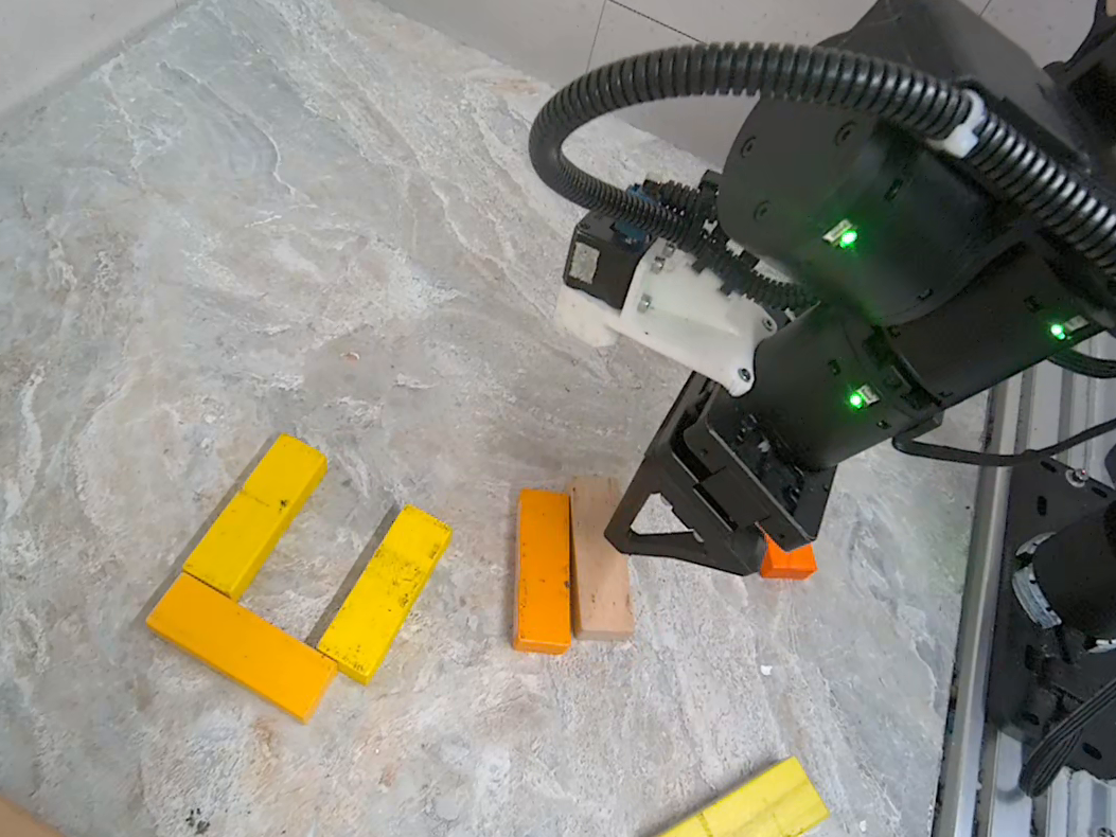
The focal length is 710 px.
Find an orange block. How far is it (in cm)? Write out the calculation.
Pixel: (547, 509)
Edges: (542, 652), (548, 491)
Size in pixels = √((548 - 542)² + (652 - 491)²) = 161 px
True size ≈ 8.7 cm
Distance = focal length · true size / size in pixels = 710 · 8.7 / 161 = 38.4 cm
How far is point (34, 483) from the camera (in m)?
0.38
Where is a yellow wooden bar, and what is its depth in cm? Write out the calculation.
Pixel: (250, 526)
Edges: (208, 585), (307, 446)
Size in pixels = √((307 - 208)² + (585 - 446)²) = 171 px
True size ≈ 8.6 cm
Distance = focal length · true size / size in pixels = 710 · 8.6 / 171 = 35.7 cm
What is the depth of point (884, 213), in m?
0.17
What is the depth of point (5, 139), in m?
0.49
